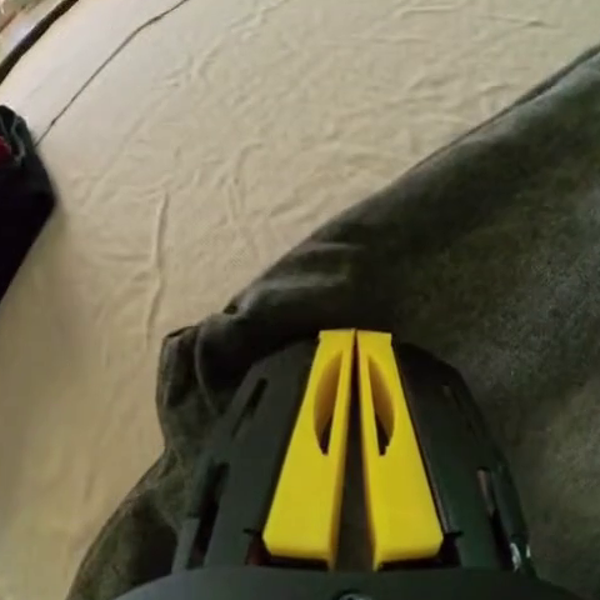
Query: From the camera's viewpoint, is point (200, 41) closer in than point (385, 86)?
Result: No.
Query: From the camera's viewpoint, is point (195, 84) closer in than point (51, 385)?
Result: No.
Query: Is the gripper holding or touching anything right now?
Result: The gripper's closed fingers are at the edge of a dark gray garment or cloth, and they appear to be pinching or touching it.
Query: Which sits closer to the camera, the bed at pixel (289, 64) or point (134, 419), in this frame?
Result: Point (134, 419).
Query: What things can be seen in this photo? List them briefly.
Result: Dark gray fabric, cream sheet, dark item with some red, black and yellow gripper
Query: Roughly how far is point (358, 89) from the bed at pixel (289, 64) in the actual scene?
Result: 7.7 cm.
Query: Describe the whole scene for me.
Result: A gripper with yellow fingers is positioned over a dark gray piece of fabric that lies on a wrinkled, cream-colored sheet. Another dark item with a bit of red is partly visible at the left edge. The sheet covers a broad, flat surface.
